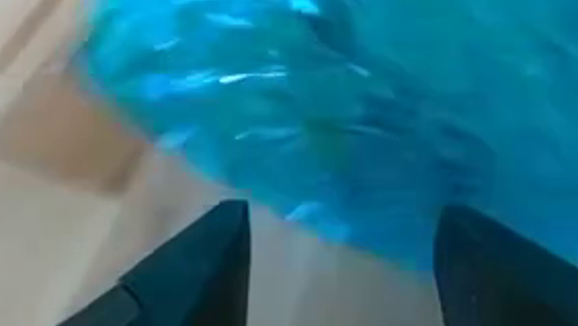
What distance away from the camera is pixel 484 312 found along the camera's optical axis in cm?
8.7

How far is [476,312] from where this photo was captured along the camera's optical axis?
0.090 meters

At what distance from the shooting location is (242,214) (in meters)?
0.100

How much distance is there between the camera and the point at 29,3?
0.594 ft

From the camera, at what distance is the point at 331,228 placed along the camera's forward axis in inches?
5.85

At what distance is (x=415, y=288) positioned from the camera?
143 millimetres

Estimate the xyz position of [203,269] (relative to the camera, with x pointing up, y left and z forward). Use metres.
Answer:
(-0.012, 0.010, 0.079)

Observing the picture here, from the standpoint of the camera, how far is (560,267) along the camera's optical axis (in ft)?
0.271

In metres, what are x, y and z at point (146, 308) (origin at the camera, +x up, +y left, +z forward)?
(-0.015, 0.015, 0.070)

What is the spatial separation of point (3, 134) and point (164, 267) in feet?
0.314

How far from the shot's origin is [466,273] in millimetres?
92

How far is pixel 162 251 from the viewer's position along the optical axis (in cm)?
8.5

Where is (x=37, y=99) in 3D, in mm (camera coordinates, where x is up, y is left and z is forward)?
(16, 62, 163)
